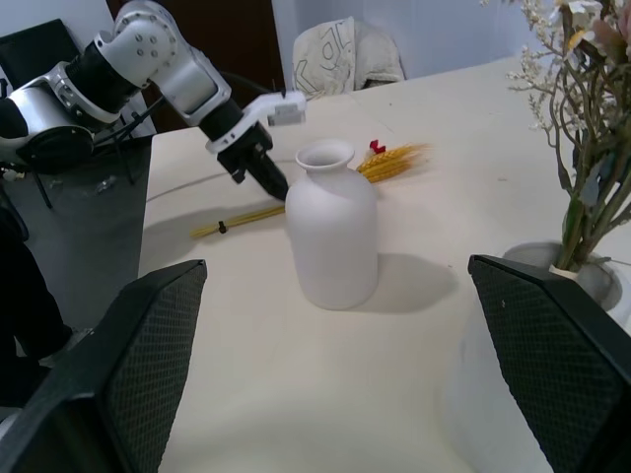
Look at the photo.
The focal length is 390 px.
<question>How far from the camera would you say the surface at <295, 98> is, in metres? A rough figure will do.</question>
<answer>0.41m</answer>
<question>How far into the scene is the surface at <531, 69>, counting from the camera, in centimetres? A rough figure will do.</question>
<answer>18cm</answer>
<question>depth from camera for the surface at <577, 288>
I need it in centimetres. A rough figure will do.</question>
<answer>7cm</answer>
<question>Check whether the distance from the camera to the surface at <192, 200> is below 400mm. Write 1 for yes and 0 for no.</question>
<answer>0</answer>
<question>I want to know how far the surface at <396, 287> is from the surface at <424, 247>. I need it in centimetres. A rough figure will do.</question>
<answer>6cm</answer>
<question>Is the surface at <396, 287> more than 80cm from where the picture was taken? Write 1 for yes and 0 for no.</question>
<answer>0</answer>
